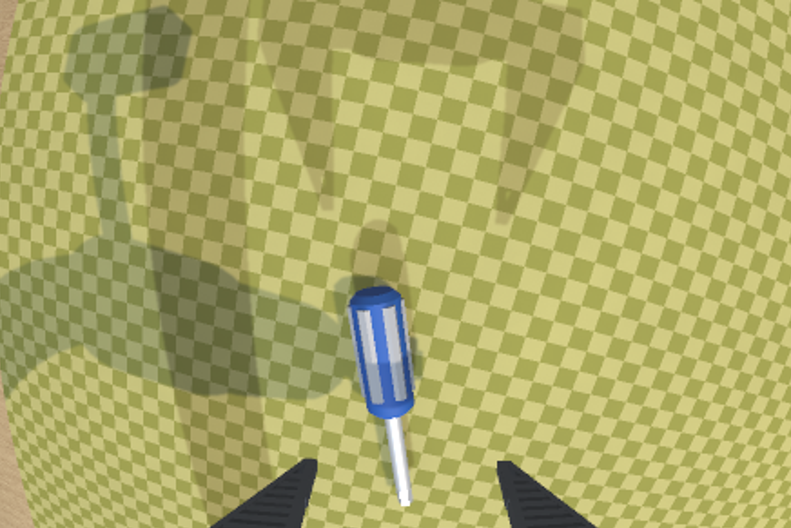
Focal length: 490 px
how far till the fingertips are even with the surface at (x=254, y=240)
Reply in plain English.
Answer:
66 mm ahead.
how far till the fingertips are even with the screwdriver
Reply in plain English.
Answer:
40 mm ahead.
how far till the fingertips are even with the surface at (x=82, y=69)
Reply in plain English.
Answer:
71 mm ahead.
how far till the fingertips are even with the surface at (x=695, y=216)
Reply in plain English.
Answer:
57 mm ahead.
For a straight-on approach to the screwdriver, what lateral and vertical repositioning does the gripper need first? Reply in plain English.
Answer:
The offset is 9 mm left and 22 mm up.
What left-right shift would put the TCP in line with the surface at (x=82, y=69)? Reply in plain English.
Answer:
167 mm left, more or less.
